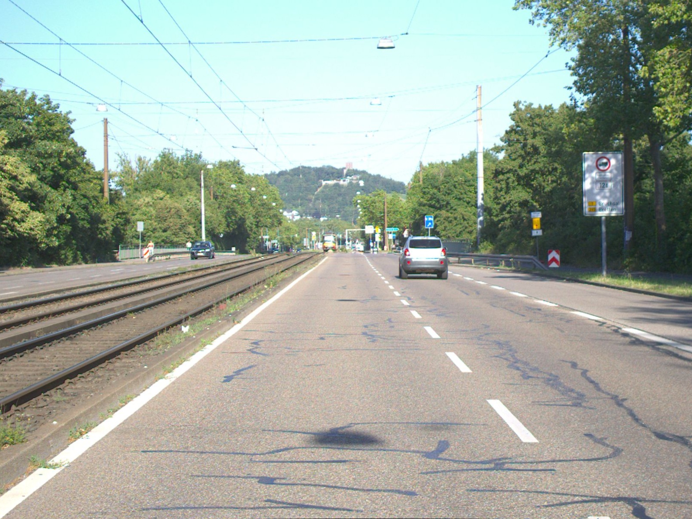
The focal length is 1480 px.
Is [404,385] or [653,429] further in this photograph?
[404,385]

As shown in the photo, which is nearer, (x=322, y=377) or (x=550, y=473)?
(x=550, y=473)

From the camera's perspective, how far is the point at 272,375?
16.9 meters

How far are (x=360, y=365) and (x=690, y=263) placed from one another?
147ft

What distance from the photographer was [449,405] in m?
13.9

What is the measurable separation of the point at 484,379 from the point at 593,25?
46.8 metres

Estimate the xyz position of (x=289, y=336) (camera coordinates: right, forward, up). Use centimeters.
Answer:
(-91, 2370, -122)

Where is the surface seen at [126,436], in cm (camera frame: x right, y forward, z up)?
(-172, 1164, -138)

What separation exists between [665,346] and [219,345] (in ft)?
21.9

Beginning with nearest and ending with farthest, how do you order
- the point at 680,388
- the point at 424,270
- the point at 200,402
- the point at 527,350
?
the point at 200,402 → the point at 680,388 → the point at 527,350 → the point at 424,270

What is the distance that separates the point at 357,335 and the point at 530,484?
47.9 feet

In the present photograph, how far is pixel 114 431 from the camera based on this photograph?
11871mm

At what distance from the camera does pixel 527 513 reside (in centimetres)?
840

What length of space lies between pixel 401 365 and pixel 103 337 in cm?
865

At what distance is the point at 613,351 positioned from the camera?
21091mm

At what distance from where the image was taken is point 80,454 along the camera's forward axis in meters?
10.6

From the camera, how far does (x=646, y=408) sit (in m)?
13.7

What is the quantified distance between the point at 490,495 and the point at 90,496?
2406mm

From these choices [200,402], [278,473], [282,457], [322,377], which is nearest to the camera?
[278,473]

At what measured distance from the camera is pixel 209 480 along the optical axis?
961 cm

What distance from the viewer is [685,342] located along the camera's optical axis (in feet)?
75.7

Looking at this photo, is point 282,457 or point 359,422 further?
point 359,422

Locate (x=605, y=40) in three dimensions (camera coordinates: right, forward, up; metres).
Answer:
(10.81, 61.49, 9.08)
